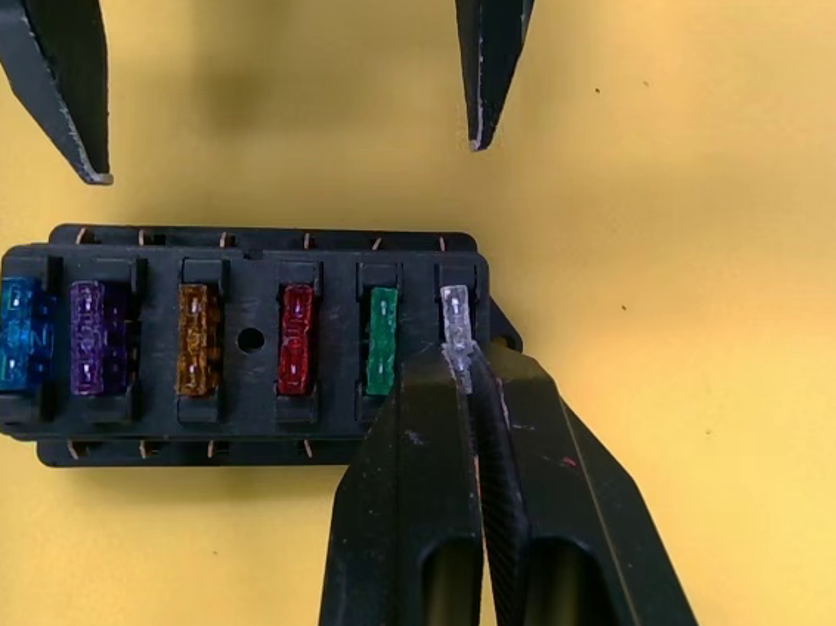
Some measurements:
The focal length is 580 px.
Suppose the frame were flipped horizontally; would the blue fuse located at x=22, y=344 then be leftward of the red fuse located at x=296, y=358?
no
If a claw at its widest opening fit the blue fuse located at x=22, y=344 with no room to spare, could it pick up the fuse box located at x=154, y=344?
no
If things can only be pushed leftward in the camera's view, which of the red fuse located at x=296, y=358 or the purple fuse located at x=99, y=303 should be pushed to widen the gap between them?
the purple fuse
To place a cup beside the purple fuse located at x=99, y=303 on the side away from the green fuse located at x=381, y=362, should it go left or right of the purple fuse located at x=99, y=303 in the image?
left
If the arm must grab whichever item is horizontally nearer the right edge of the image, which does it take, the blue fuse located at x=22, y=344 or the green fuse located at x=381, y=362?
the green fuse
